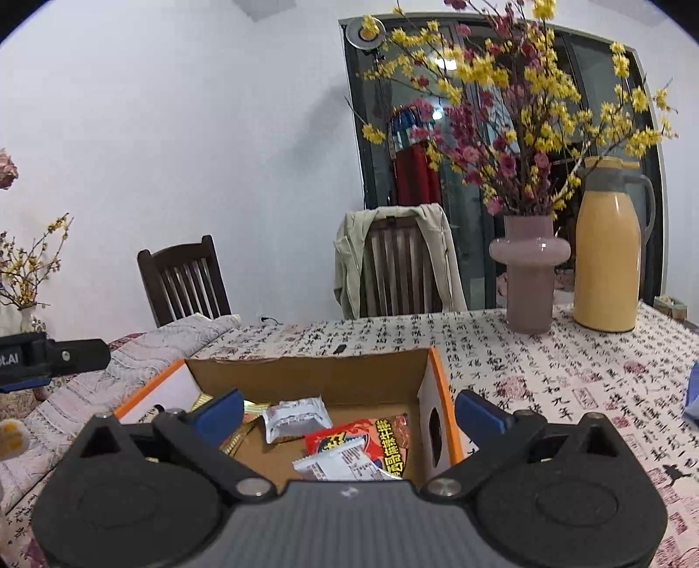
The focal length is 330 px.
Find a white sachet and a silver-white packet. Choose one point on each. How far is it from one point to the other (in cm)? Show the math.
White sachet: at (338, 465), depth ≈ 22.1 cm
Silver-white packet: at (297, 417), depth ≈ 32.5 cm
Gap across the image ≈ 4.7 cm
Depth gap = 32.5 - 22.1 = 10.4 cm
Straight-line distance = √(gap across the image² + depth gap²) = √(4.7² + 10.4²) = 11.4 cm
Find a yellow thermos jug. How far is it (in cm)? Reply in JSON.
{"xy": [607, 261], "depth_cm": 42.6}
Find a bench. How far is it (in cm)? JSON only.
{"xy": [568, 385], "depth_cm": 33.9}
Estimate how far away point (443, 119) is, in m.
0.461
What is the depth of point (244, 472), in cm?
6.0
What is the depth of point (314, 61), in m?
1.602
